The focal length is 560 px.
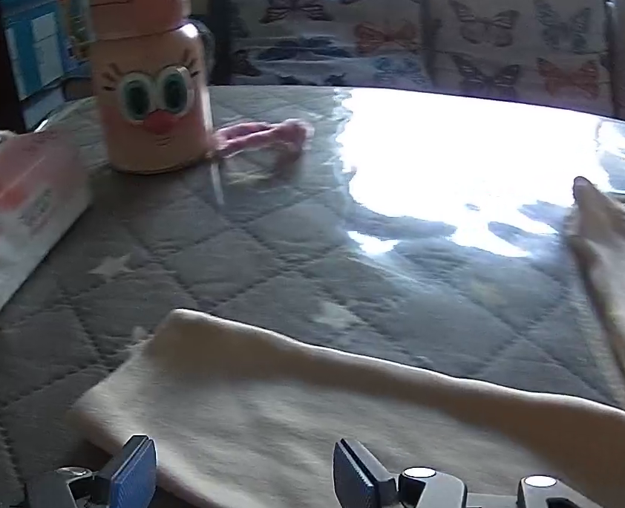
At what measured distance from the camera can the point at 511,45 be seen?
1564 millimetres

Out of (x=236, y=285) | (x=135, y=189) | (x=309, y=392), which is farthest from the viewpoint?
(x=135, y=189)

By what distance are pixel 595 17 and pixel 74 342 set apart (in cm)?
184.2

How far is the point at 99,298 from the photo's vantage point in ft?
0.87

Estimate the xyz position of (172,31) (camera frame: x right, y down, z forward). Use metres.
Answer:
(-0.090, -0.152, 0.343)

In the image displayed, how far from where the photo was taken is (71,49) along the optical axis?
325.5 cm

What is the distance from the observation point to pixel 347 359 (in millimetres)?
216

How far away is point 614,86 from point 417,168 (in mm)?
1611

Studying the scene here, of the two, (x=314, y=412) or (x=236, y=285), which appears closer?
(x=314, y=412)

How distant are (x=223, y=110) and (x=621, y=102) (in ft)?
5.28

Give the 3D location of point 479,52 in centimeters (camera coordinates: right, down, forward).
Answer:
(52.8, -63.3, 159.1)

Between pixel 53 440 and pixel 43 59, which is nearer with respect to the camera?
pixel 53 440

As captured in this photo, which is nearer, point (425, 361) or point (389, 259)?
point (425, 361)

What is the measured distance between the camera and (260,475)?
6.89 inches

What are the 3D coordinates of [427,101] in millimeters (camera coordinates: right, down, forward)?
(117, -153, 531)

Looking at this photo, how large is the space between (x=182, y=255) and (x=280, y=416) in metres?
0.13

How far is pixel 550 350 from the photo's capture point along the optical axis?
0.24m

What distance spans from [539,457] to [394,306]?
0.10 m

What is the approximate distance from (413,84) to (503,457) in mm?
1490

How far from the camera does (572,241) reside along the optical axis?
30.8cm

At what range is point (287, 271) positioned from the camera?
284mm

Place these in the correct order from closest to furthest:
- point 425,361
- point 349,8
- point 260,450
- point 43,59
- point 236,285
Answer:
point 260,450 → point 425,361 → point 236,285 → point 349,8 → point 43,59

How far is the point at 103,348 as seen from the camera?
23.4 cm
